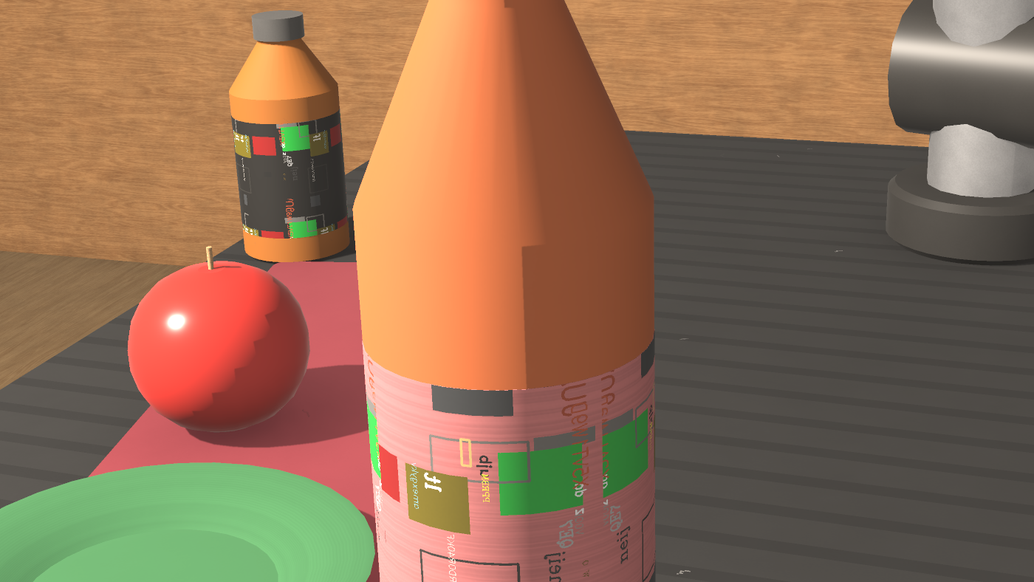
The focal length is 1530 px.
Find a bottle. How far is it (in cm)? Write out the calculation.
Location: (288, 146)
Opposite edges: (276, 10), (297, 260)
Apparent span = sqrt((297 - 276)**2 + (260 - 10)**2) = 251 px
Real span ~ 14.8 cm
Distance = focal length * real span / apparent span = 1530 * 14.8 / 251 = 90.2 cm
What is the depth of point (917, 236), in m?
0.892
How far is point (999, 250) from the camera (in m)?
0.871
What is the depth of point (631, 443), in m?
0.385
